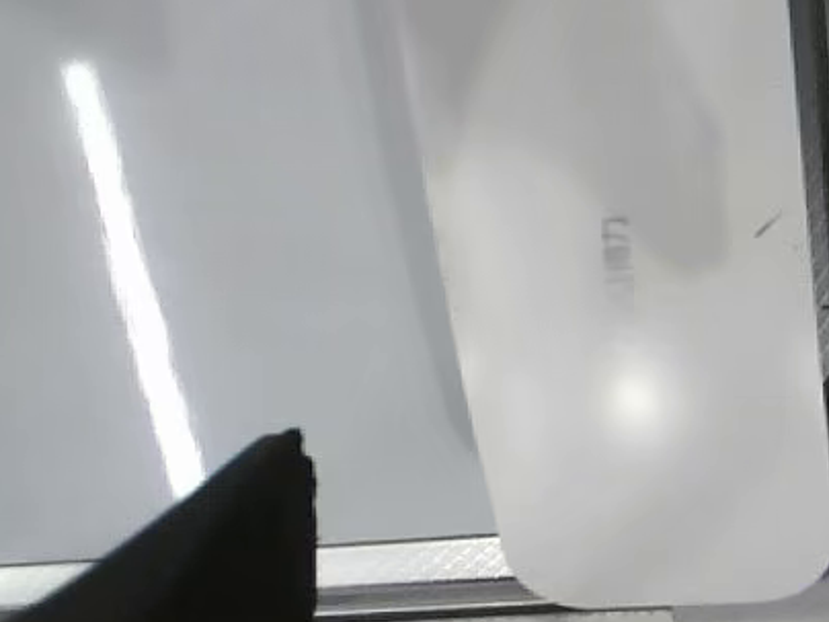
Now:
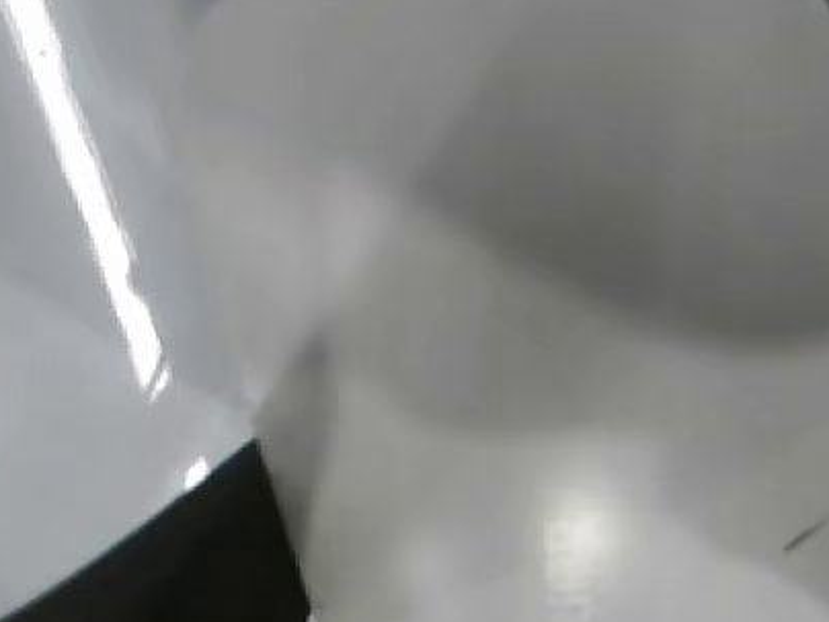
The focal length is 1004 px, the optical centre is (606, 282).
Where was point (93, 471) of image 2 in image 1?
[288, 296]
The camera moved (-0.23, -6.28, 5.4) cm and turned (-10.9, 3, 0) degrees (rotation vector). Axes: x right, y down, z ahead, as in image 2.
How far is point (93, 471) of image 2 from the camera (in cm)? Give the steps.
In image 1: (288, 296)
Lens distortion: small
Corrected for the turn = (288, 296) rotated by (10.9, -3, 0) degrees = (223, 102)
Parallax in y = 102 - 471 = -369 px
Pixels from centre = 102 - 282 = -180 px
Depth = (focal length * move down - pixels from centre * move ahead) / parallax = (1004 * (-6.28) - (-180) * 5.4) / (-369) = (-6305.12 - (-972)) / (-369) = -5333.12 / (-369) = 14.5 cm
